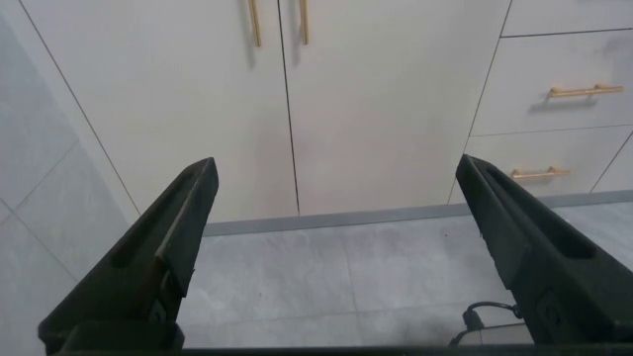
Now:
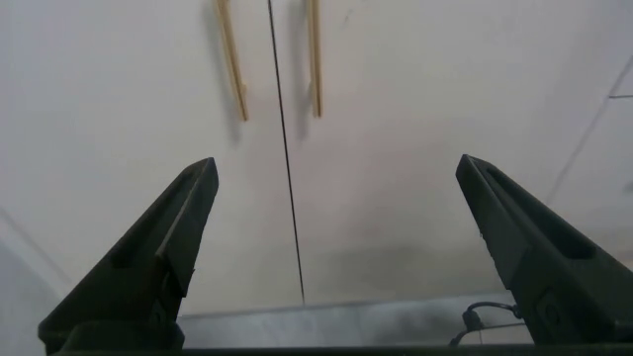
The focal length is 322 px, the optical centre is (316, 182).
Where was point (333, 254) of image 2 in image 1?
[318, 161]
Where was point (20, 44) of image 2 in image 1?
out of view
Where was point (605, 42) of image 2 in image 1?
out of view
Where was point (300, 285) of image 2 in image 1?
[292, 193]
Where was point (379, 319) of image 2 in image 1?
[358, 237]
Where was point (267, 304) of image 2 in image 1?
[265, 212]
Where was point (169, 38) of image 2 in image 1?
out of view
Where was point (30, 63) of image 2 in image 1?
out of view
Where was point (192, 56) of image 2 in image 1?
out of view
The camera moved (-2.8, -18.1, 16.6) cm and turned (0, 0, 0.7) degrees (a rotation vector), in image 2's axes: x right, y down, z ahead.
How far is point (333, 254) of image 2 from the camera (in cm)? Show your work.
Match in image 1: (318, 161)
Lens distortion: small
With the camera's turn undone = (318, 161) rotated by (0, 0, -0.7) degrees = (318, 161)
Disparity in y = 161 − 254 = -93 px
Pixels from centre = 161 − 182 = -21 px
Depth = (focal length × move down − pixels from centre × move ahead) ÷ disparity = (322 × (-18.1) − (-21) × 16.6) ÷ (-93) = (-5828.2 − (-348.6)) ÷ (-93) = -5479.6 ÷ (-93) = 58.9 cm
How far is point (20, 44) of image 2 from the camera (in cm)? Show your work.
Match in image 1: out of view, so can't triangulate
Depth ≈ 29.7 cm
